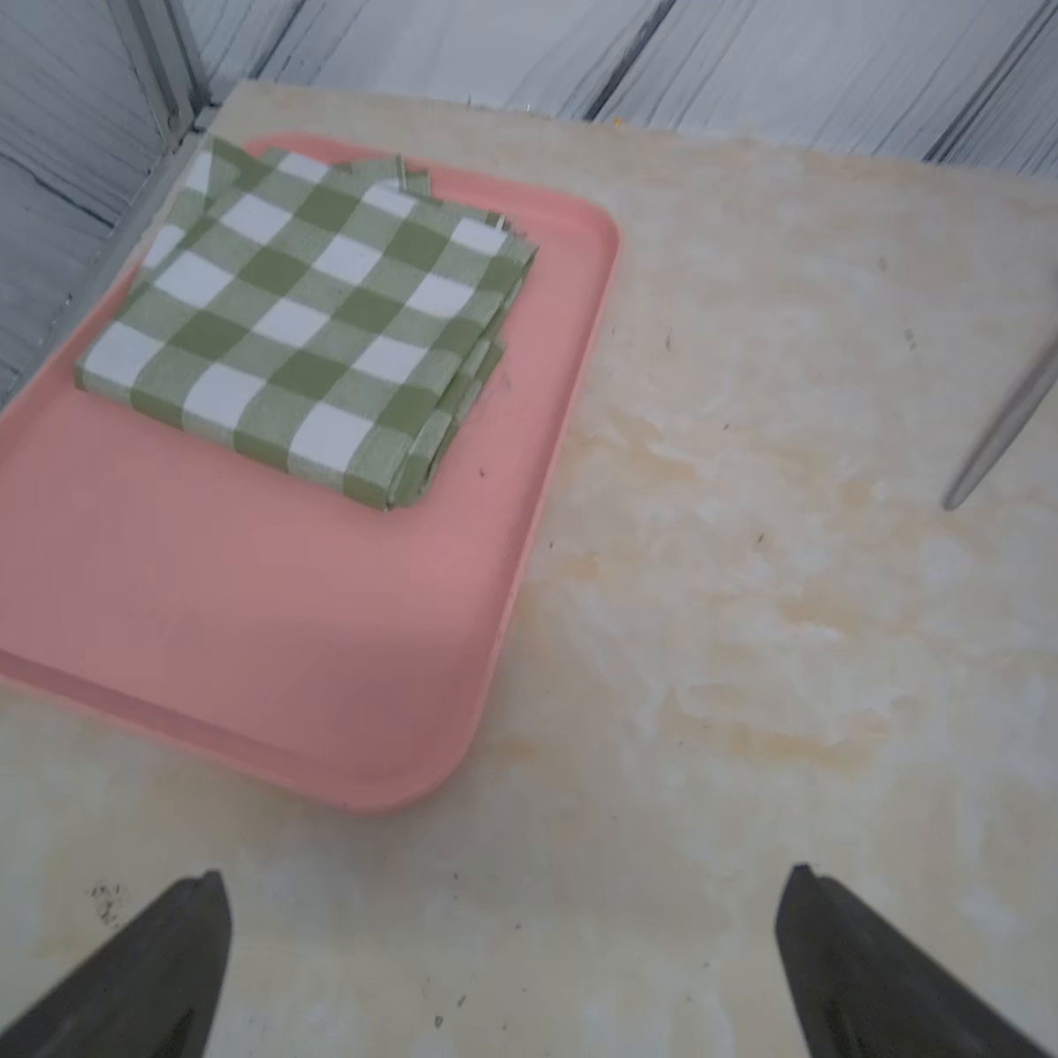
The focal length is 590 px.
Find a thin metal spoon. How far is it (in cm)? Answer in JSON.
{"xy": [1007, 429], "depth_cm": 26.7}
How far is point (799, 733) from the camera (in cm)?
20.3
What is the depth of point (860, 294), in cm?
30.6
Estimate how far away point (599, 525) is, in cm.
23.5
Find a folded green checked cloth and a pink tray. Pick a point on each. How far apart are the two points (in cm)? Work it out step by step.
Folded green checked cloth: at (317, 320), depth: about 25.5 cm
Pink tray: at (168, 596), depth: about 21.2 cm
Difference across the image: about 11.6 cm
Depth difference = 25.5 - 21.2 = 4.3 cm
Straight-line distance = sqrt(difference across the image^2 + depth difference^2) = sqrt(11.6^2 + 4.3^2) = 12.4 cm
